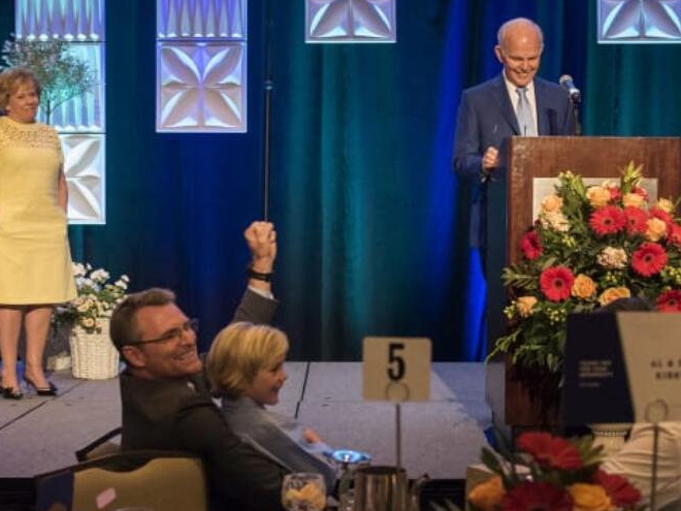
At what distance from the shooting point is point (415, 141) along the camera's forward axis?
314 inches

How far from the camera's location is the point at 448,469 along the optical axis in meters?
4.29

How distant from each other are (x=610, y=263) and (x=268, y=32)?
434 centimetres

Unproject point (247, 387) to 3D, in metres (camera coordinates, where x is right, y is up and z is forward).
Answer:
(-0.22, -0.31, 3.09)

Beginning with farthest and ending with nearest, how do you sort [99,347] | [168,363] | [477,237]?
[99,347] > [477,237] > [168,363]

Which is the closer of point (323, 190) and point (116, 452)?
point (116, 452)

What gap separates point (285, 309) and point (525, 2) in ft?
7.74

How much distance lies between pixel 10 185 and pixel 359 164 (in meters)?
2.61

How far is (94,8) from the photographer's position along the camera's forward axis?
26.5 feet

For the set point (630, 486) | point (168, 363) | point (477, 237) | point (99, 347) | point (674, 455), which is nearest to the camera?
point (630, 486)

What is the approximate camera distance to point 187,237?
316 inches

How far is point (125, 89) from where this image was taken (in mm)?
8036

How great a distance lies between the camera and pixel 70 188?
26.3 feet

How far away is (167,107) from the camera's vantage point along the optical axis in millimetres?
8046

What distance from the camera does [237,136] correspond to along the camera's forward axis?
26.3 ft

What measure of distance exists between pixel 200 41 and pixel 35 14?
992 mm

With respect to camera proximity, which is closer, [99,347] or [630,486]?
[630,486]

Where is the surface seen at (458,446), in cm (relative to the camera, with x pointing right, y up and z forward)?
(43, -69, 474)

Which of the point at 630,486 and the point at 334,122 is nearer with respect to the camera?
the point at 630,486

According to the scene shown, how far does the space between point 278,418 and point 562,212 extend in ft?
4.97

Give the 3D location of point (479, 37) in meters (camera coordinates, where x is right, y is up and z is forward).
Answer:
(0.84, 1.31, 7.90)

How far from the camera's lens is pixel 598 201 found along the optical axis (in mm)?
4156

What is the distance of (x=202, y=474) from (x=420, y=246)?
533 centimetres
